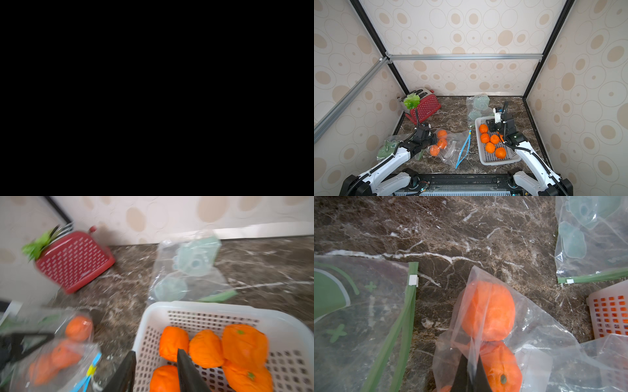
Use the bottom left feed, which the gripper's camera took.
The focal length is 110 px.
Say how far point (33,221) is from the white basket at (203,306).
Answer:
857 mm or so.
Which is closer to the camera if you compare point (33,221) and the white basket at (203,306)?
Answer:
The white basket at (203,306) is nearer.
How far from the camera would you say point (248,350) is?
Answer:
It's roughly 165 mm from the lens.
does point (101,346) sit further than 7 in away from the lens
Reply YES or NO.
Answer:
YES
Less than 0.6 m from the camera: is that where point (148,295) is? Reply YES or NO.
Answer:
YES
